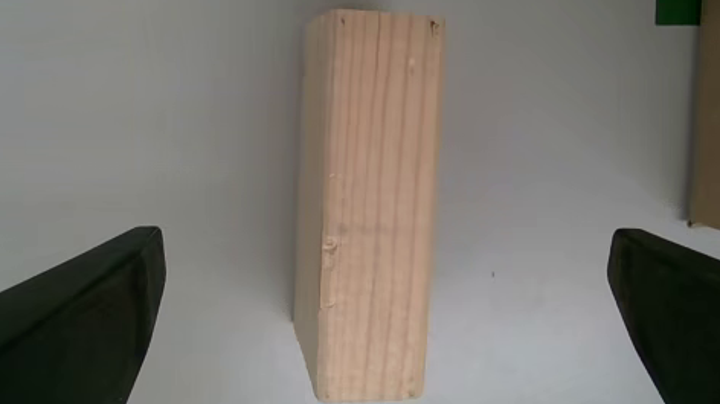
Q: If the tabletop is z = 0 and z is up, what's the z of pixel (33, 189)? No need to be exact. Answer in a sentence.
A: Its height is 0 centimeters.
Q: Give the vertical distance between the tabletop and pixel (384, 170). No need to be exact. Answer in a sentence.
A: It's 6 centimeters up.
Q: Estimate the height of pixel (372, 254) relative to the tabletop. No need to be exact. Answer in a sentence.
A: It's 6 centimeters up.
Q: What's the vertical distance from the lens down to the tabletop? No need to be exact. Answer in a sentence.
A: The camera is at 24 centimeters.
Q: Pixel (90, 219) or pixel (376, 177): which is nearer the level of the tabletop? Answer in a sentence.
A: It's pixel (90, 219).
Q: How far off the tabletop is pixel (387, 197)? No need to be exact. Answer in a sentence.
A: It's 6 centimeters up.
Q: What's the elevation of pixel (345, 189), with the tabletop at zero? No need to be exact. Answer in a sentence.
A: It's 6 centimeters up.
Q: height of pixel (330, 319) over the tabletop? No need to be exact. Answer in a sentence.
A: It's 6 centimeters up.
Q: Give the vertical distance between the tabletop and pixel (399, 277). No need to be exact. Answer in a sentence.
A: Its height is 6 centimeters.
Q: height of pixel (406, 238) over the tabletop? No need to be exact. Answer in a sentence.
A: Its height is 6 centimeters.
